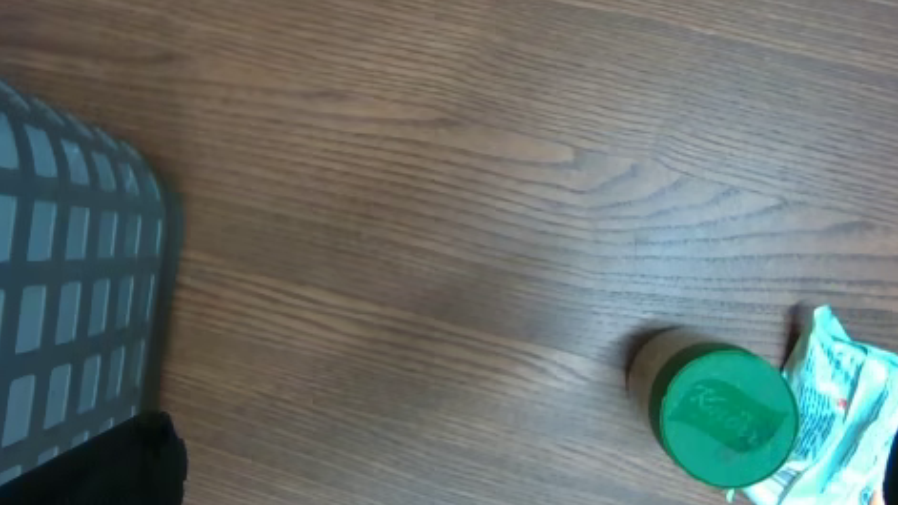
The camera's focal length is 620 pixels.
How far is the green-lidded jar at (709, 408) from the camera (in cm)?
29.4
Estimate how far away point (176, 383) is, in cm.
38.4
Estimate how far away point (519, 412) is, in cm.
37.7
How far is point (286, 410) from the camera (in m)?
0.382
